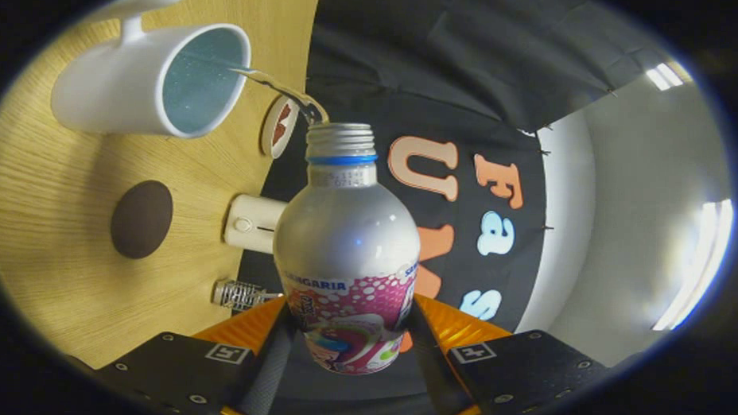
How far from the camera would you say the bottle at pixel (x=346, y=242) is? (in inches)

Maybe 3.6 in.

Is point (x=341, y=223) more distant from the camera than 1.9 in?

yes

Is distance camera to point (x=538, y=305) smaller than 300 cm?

yes

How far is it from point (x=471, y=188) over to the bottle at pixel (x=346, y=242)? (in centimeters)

They're about 98.1 cm apart.

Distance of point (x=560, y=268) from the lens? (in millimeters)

I'd estimate 1296 mm.

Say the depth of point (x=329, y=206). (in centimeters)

Somewhere near 9.5 cm.

